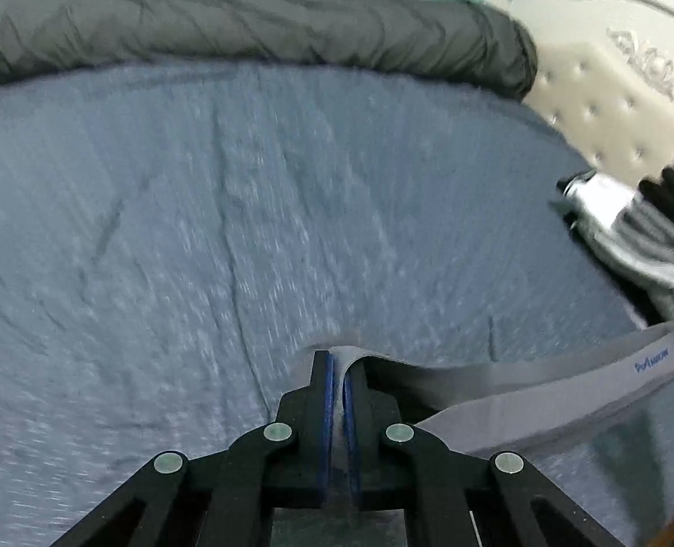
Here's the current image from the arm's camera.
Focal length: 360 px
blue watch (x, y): not in the image
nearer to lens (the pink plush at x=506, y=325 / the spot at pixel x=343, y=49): not in frame
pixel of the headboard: x=622, y=106
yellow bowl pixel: no yellow bowl in this image
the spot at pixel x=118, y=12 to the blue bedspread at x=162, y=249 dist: 66.7 centimetres
